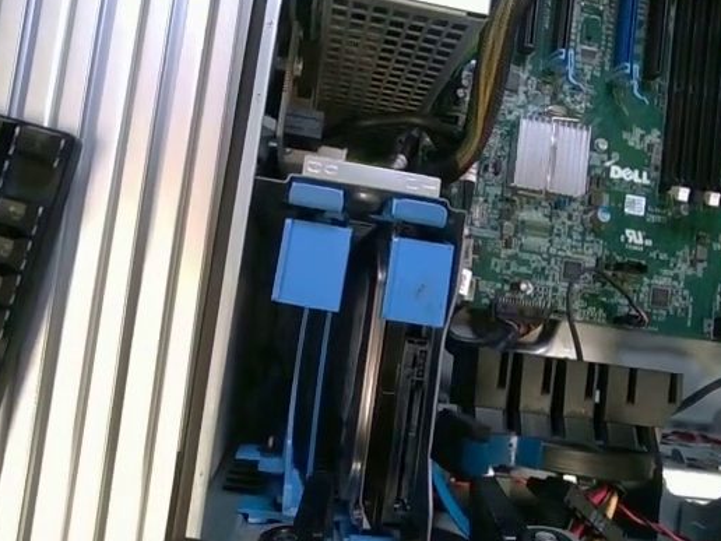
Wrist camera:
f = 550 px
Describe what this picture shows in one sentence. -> It shows the inside of an open computer, with a green circuit board, drive bays with blue plastic parts, and a ribbed silver metal surface alongside.
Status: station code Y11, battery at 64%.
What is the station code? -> Y11
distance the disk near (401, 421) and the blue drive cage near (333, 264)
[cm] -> 5.4 cm
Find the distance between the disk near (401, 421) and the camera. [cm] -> 17.4 cm
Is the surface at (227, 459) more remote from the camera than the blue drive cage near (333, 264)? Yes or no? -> yes
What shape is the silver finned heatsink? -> It looks roughly square from above.
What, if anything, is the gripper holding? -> The gripper doesn't appear to be holding anything.
